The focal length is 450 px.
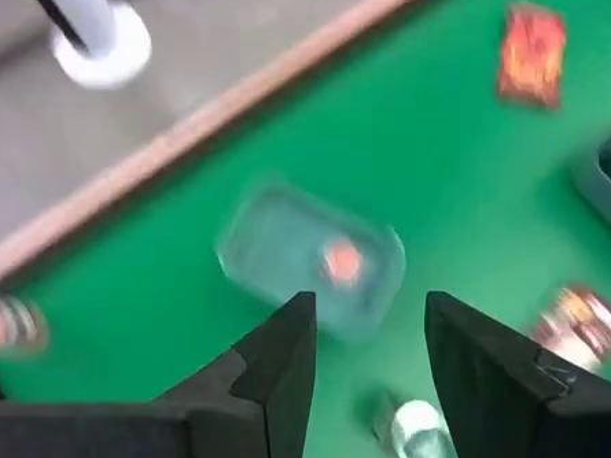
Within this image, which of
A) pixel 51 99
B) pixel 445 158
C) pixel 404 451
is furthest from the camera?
pixel 51 99

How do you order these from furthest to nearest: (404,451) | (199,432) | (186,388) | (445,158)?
(445,158) → (404,451) → (186,388) → (199,432)

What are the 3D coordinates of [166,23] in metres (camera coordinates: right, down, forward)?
(-0.474, -0.706, 1.558)

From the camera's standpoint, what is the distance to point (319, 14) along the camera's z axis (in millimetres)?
1563

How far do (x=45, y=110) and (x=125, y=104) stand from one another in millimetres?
247

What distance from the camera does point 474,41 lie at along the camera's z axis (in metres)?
0.529

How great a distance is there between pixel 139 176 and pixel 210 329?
176 millimetres

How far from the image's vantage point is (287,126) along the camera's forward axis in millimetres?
500

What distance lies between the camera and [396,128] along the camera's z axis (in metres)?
0.499

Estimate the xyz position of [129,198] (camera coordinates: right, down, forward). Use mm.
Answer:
(-181, -32, 472)

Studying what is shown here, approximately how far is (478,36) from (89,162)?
1.243 metres

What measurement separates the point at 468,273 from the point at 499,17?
33.0 centimetres

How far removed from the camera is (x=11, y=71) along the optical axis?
4.914 feet

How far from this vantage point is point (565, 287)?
44.6 cm

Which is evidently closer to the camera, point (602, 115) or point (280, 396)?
point (280, 396)

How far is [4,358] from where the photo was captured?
1.439 ft

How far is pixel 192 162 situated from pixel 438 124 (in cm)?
27.7

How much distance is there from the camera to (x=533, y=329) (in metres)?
0.433

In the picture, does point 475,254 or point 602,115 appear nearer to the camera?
point 475,254

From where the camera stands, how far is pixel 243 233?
0.436 meters

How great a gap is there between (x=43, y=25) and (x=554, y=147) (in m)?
1.681

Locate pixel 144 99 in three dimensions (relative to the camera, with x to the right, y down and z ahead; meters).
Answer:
(-0.520, -0.422, 1.478)

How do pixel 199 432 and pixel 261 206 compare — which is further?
pixel 261 206
